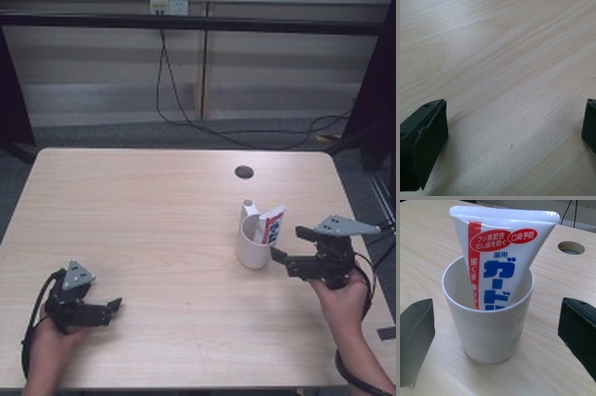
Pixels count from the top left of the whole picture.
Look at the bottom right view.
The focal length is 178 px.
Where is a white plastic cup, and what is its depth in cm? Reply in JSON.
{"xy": [488, 319], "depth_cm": 12.6}
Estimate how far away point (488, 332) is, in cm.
14.1
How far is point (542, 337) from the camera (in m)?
0.21
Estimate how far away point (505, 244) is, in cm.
10.5
